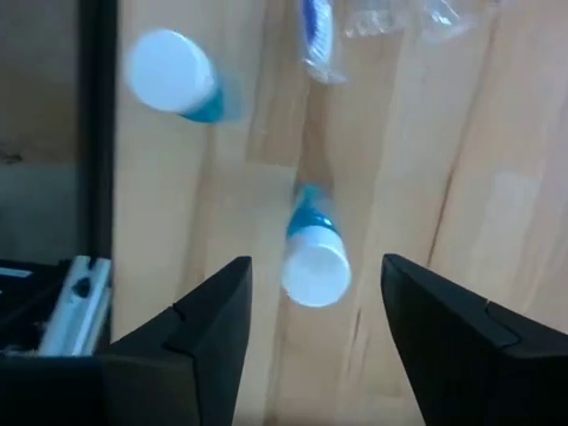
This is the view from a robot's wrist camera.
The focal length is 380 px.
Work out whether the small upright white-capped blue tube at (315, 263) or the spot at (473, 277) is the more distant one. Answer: the spot at (473, 277)
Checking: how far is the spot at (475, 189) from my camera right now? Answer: 21.0 centimetres
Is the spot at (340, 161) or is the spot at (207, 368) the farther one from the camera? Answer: the spot at (340, 161)
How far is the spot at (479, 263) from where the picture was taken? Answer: 22.1 centimetres
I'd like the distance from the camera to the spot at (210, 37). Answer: 19.1 centimetres
